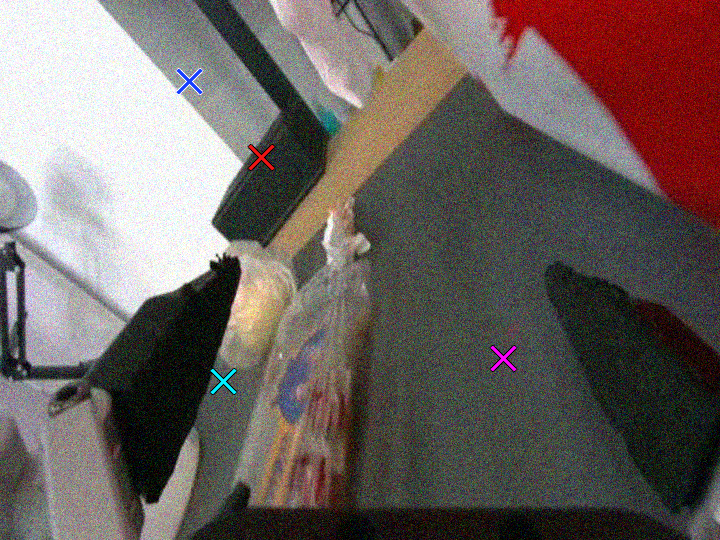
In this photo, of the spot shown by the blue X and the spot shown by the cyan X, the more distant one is the spot shown by the blue X.
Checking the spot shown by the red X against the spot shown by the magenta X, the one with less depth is the spot shown by the magenta X.
